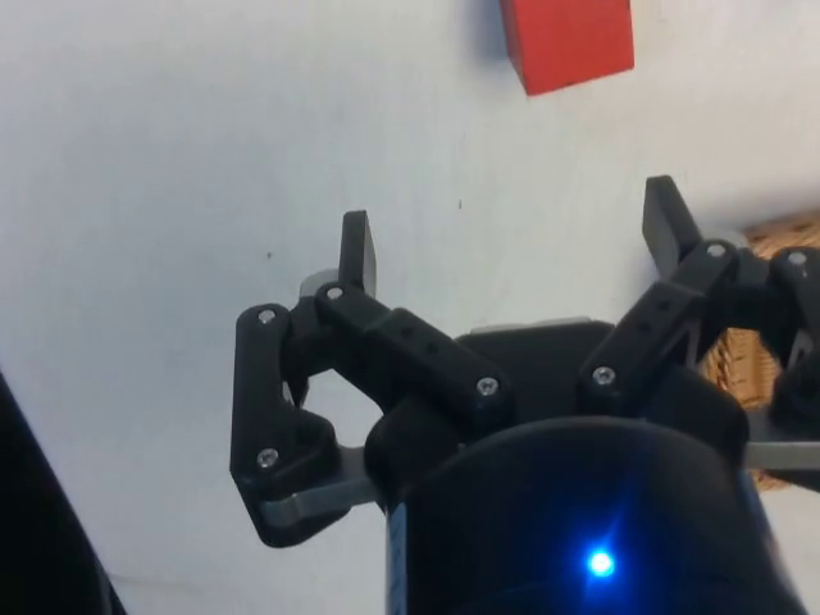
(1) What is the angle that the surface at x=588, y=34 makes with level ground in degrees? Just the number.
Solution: 1
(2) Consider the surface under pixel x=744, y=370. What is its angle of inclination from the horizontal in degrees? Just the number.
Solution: 7
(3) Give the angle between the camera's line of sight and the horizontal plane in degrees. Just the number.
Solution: 53
